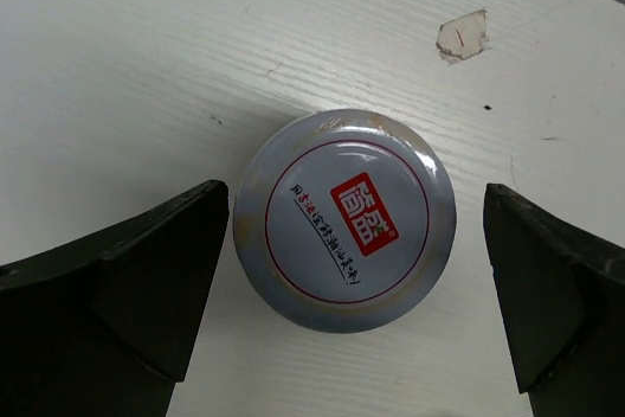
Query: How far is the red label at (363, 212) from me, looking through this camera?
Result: The camera is 12.3 centimetres from the red label at (363, 212).
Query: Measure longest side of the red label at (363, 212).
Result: Estimated 2.0 centimetres.
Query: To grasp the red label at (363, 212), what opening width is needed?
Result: About 1.1 centimetres.
